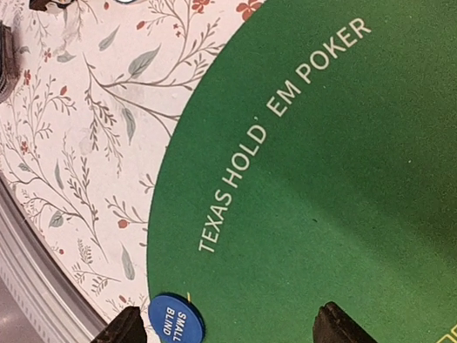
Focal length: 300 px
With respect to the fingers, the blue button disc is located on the left.
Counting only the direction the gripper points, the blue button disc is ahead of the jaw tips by 67 mm.
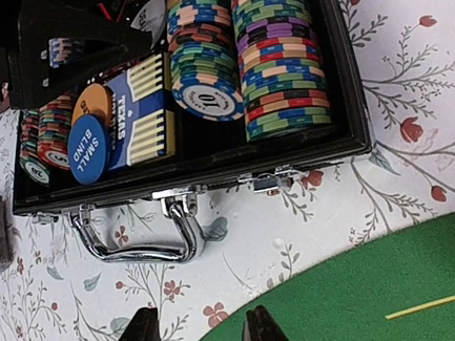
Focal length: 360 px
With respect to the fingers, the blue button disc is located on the left.
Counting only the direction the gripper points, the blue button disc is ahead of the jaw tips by 146 mm.
